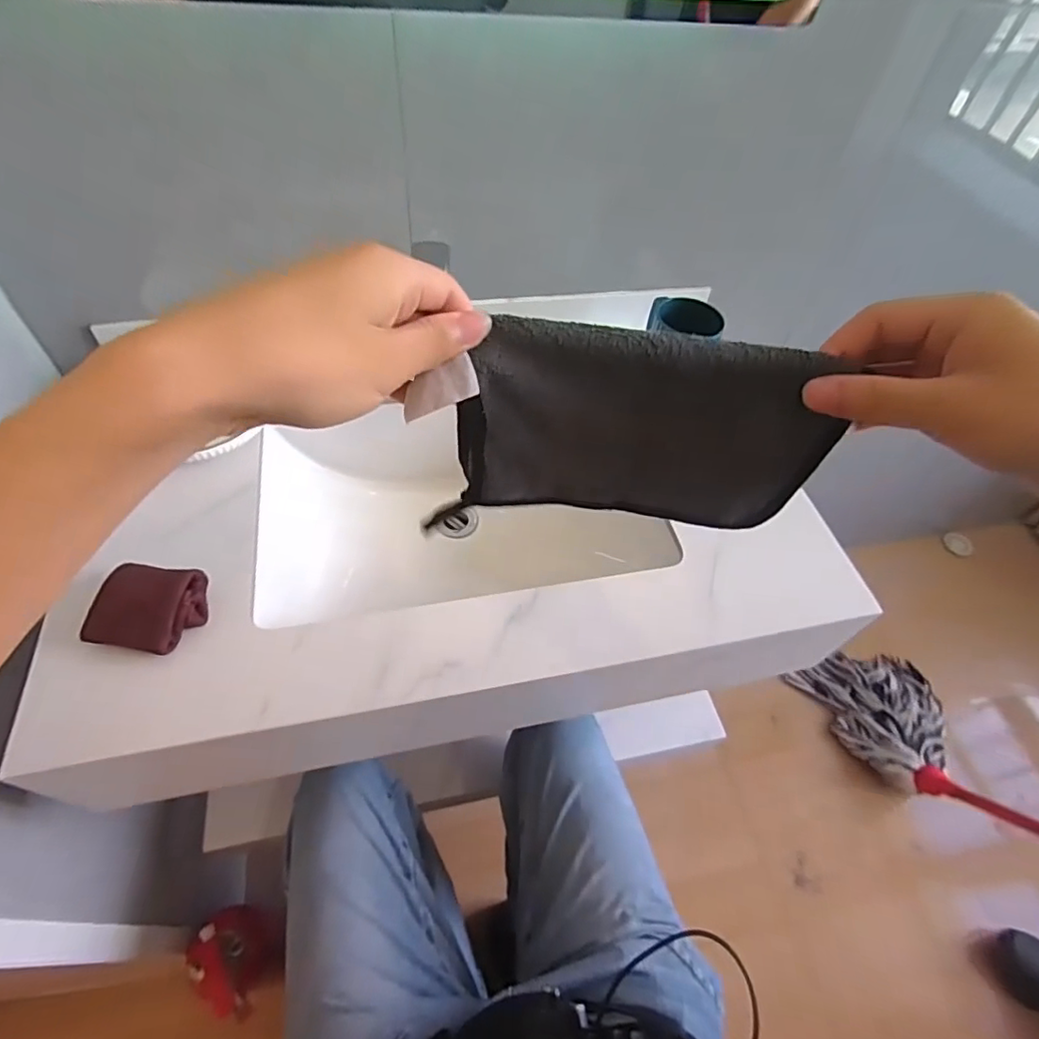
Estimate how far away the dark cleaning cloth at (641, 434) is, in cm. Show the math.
Opposite edges: (452, 394), (845, 434)
Actual span ≈ 21.5 cm
Span in the image = √((845 - 452)² + (434 - 394)²) = 395 px
Focal length ≈ 570 px
Depth = focal length · actual span / span in the image = 570 · 21.5 / 395 = 31.0 cm
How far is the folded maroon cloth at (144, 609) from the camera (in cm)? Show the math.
Opposite edges: (85, 618), (208, 618)
Actual span ≈ 11.1 cm
Span in the image = 208 - 85 = 123 px
Depth = focal length · actual span / span in the image = 570 · 11.1 / 123 = 51.4 cm
